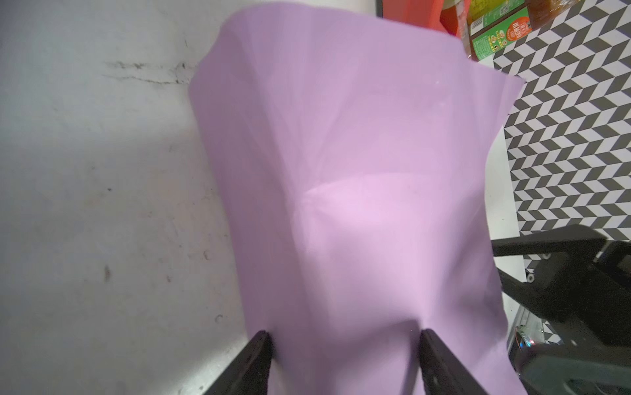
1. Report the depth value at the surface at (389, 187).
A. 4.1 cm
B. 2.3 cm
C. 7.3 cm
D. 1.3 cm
C.
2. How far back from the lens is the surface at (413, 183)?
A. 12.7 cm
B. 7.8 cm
B.
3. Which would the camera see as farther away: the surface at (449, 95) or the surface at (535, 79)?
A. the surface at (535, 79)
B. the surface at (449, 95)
A.
